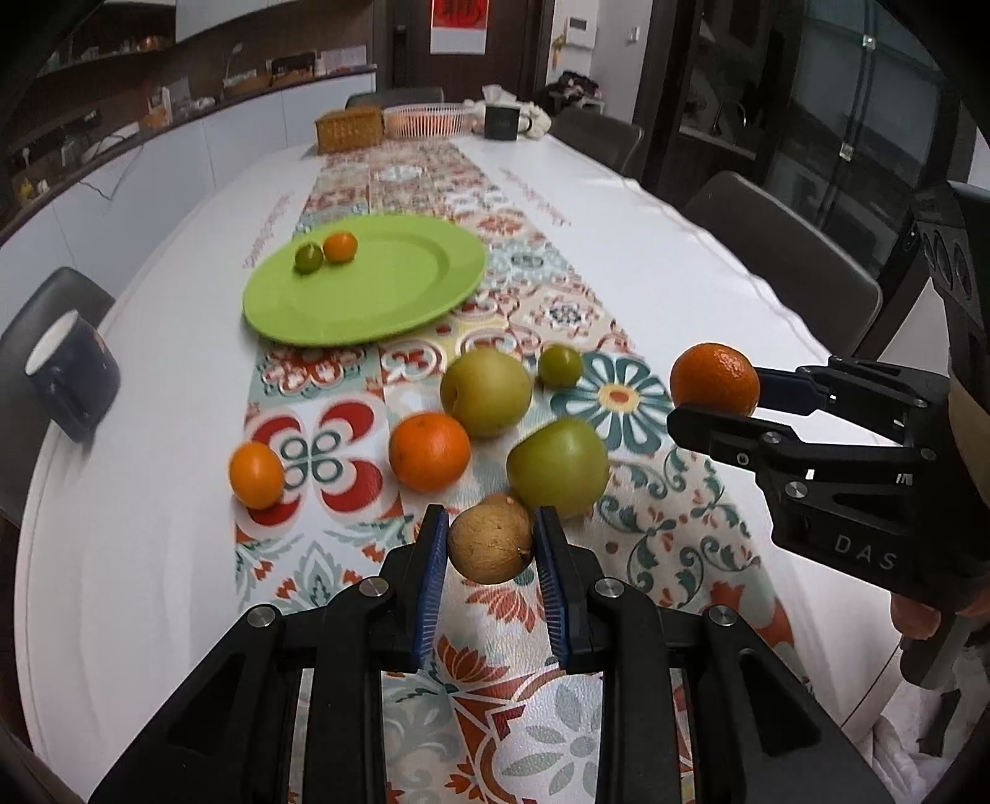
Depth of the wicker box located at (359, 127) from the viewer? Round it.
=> 0.65 m
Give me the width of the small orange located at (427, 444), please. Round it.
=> 0.04 m
